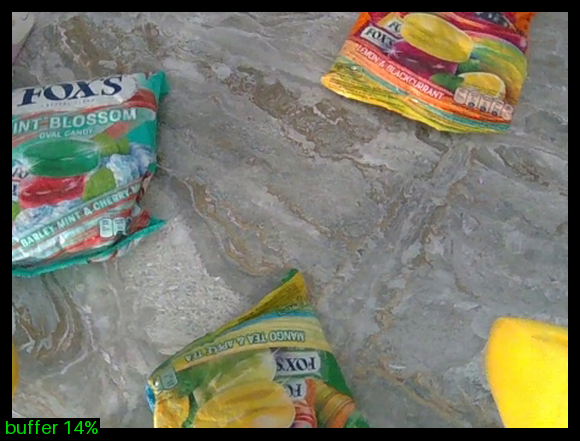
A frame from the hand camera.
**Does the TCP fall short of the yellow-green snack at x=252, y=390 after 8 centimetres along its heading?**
Yes.

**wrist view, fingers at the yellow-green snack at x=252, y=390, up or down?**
down

